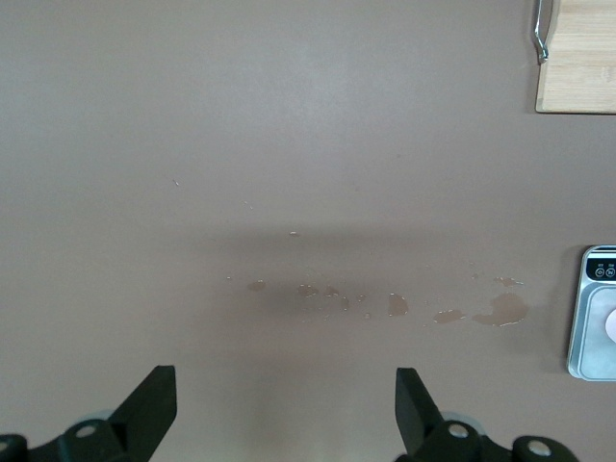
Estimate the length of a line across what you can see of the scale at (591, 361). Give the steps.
Actual span ≈ 19.4 cm
Opposite edges: (591, 247), (591, 380)
Apparent span = 380 − 247 = 133 px
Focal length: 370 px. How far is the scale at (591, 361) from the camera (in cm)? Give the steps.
Depth = focal length × actual span ÷ apparent span = 370 × 19.4 ÷ 133 = 54.0 cm
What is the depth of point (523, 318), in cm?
55.3
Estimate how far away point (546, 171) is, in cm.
50.8
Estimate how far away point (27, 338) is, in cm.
57.7
